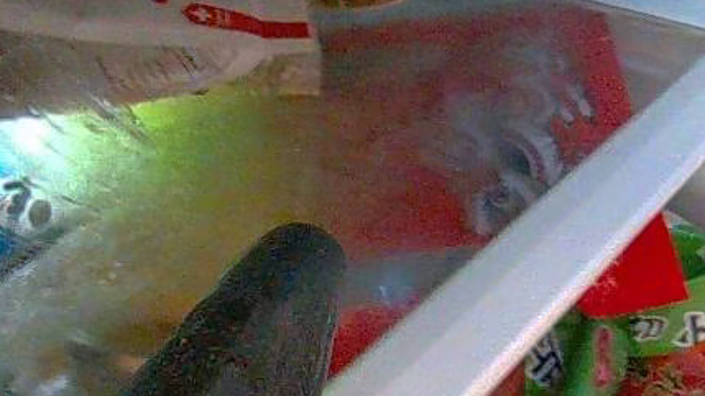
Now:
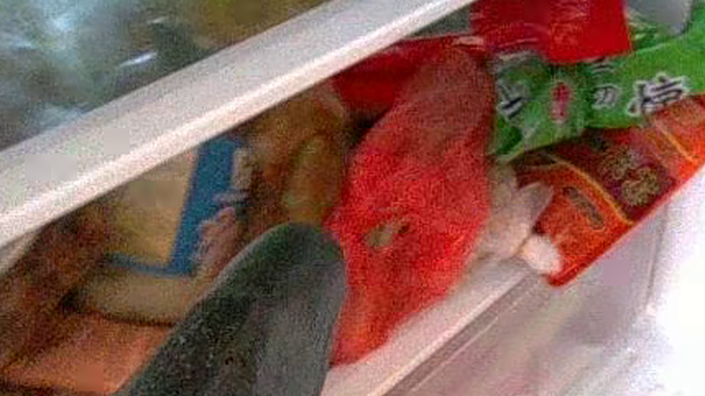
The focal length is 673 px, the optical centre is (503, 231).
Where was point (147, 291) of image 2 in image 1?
out of view
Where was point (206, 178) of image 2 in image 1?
out of view
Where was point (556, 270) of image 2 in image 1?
out of view
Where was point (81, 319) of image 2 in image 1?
out of view
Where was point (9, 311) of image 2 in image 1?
out of view
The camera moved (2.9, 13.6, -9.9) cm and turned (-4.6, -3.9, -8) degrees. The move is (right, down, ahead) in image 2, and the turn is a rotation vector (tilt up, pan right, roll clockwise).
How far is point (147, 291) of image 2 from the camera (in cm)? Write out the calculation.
In image 1: out of view, so can't triangulate
Estimated depth ≈ 33.4 cm
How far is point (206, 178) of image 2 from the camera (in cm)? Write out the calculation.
In image 1: out of view, so can't triangulate
Estimated depth ≈ 33.6 cm
